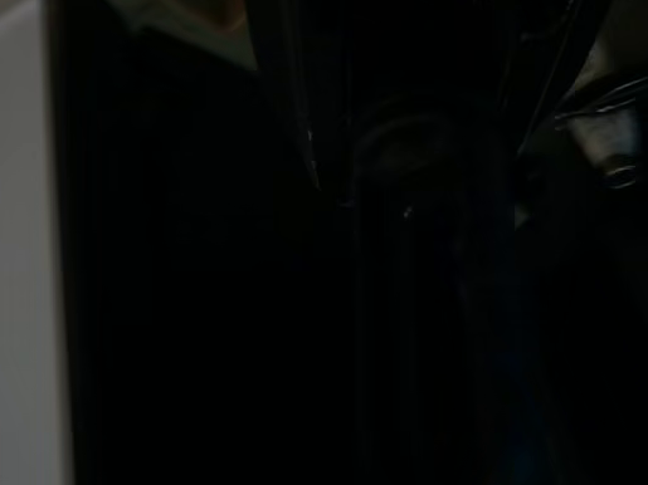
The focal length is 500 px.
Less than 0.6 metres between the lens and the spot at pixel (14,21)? no
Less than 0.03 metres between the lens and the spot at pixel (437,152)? no
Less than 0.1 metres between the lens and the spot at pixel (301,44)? yes
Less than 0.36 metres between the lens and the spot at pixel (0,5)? no
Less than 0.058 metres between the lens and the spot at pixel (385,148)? no
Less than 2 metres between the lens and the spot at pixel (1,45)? yes
